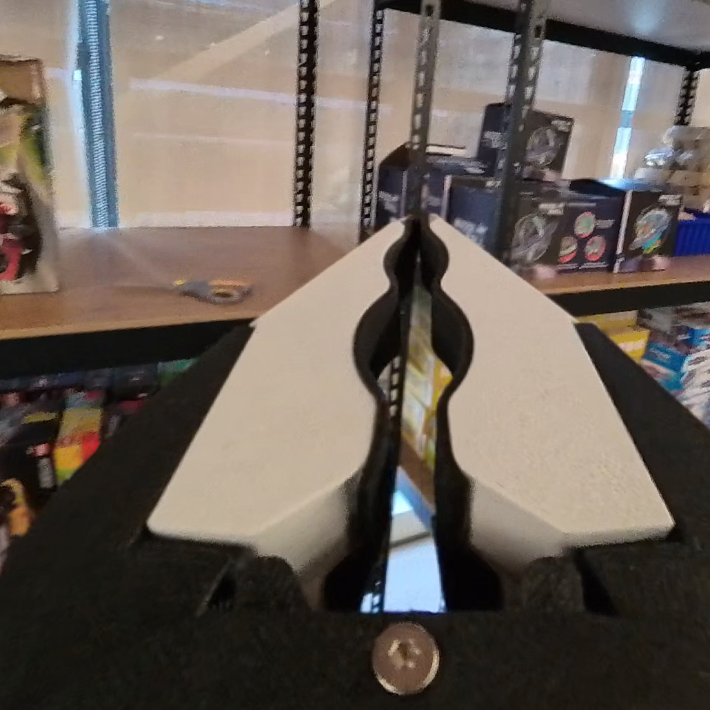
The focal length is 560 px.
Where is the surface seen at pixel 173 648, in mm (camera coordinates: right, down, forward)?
(-16, 26, 58)

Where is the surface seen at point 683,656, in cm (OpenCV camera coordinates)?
(3.0, 2.7, 5.2)

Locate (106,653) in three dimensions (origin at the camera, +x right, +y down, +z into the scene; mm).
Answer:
(-23, 28, 62)

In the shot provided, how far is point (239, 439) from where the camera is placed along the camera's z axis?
0.265 ft

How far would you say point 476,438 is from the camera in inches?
3.02

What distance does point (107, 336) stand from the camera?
2.501 feet

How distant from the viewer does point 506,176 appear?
34.14 inches

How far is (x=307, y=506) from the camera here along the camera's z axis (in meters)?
0.07

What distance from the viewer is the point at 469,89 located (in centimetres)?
140.5

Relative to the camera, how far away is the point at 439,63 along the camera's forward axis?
134.7cm

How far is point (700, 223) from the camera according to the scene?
1339 millimetres

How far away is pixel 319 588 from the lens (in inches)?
3.22
